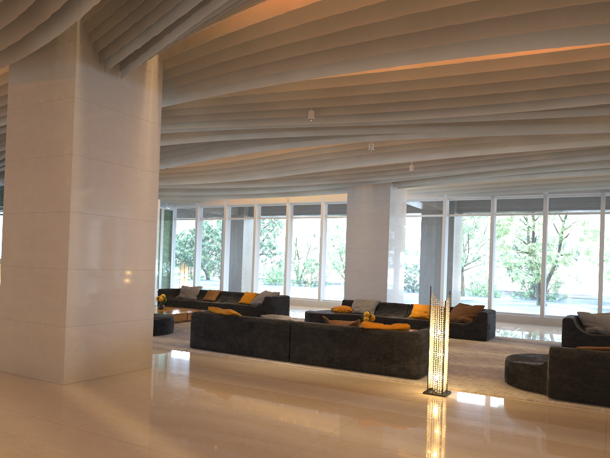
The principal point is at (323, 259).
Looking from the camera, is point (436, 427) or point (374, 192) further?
point (374, 192)

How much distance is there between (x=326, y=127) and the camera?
8.56 metres

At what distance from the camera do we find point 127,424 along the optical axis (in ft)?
14.5

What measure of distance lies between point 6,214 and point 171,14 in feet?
10.9

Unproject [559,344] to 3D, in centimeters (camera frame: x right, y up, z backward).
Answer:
(455, -164, -1017)

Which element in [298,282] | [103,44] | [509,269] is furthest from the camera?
[298,282]

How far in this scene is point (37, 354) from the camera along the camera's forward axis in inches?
234

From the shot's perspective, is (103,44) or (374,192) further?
(374,192)

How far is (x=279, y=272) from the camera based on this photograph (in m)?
18.6

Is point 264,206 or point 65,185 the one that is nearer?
point 65,185

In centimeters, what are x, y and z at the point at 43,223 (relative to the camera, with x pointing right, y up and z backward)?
(-315, 41, -595)

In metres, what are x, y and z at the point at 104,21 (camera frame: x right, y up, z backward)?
(-2.31, 2.51, -5.57)

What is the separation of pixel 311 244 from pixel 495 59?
39.2 feet

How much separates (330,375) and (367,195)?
8151 millimetres

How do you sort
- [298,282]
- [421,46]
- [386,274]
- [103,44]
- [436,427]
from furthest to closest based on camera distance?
[298,282], [386,274], [103,44], [421,46], [436,427]

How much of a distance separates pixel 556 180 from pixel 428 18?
963 cm

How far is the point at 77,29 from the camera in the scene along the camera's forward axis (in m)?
5.75

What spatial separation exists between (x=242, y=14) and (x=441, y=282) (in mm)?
11276

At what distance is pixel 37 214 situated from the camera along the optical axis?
6001 mm

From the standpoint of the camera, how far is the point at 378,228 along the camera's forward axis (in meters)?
13.9

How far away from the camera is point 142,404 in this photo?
505 centimetres

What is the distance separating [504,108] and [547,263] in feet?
27.9

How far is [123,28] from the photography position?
533 centimetres
